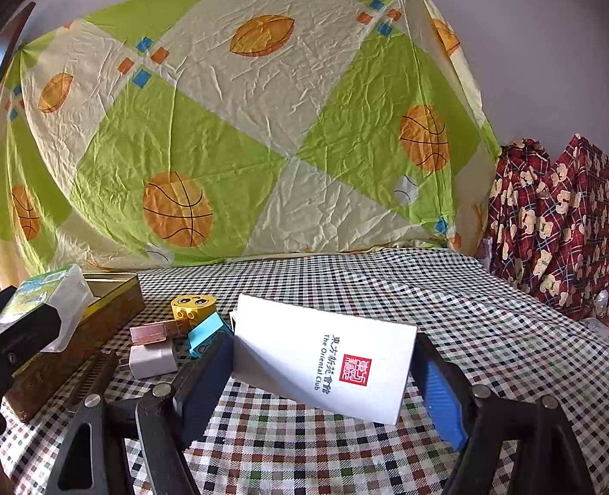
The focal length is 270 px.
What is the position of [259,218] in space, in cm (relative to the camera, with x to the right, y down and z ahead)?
(-9.0, -5.8, 52.2)

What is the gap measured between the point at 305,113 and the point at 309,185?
0.152 meters

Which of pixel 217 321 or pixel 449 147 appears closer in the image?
pixel 217 321

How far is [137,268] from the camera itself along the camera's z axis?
1.752 ft

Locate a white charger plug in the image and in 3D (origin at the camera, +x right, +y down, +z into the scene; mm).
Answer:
(153, 360), at (-141, 100, 199)

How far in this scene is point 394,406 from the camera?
8.1 centimetres

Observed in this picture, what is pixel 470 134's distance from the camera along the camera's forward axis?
0.556 m

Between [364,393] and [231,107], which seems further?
[231,107]

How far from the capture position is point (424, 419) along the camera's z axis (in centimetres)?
14.4

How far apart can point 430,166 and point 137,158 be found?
2.082 ft

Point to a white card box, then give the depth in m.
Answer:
[329,362], 0.094 m

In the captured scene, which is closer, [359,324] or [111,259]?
[359,324]

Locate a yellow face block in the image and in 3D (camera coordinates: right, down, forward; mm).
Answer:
(194, 306), at (-130, 67, 287)

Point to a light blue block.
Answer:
(206, 334)

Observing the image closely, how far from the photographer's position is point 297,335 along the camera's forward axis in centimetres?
10.2

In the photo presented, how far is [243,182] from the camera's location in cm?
50.2

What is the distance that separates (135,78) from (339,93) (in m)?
0.458

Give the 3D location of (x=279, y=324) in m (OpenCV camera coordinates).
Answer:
(-0.011, 0.031, 0.105)

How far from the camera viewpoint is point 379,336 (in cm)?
9.0

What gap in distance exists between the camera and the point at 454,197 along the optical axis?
542 mm

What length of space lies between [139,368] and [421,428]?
0.240 metres
